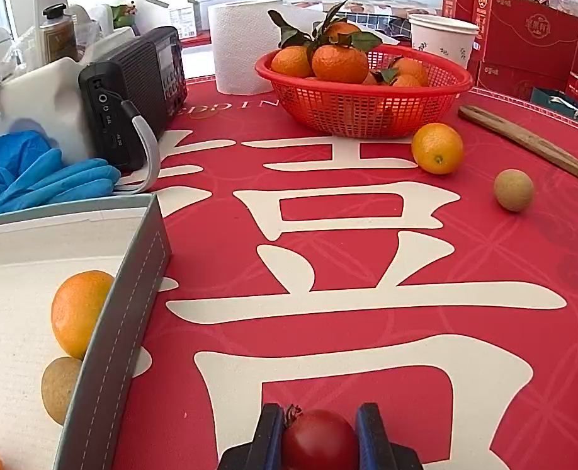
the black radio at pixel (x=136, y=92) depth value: 24.8 cm
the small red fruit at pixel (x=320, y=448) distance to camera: 9.3 cm
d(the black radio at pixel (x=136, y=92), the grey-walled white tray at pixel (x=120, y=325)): 18.6 cm
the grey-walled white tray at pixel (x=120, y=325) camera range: 12.8 cm
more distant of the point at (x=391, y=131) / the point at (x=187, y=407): The point at (x=391, y=131)
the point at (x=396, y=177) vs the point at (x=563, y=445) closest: The point at (x=563, y=445)
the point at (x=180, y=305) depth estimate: 16.3 cm
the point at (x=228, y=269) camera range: 17.8 cm
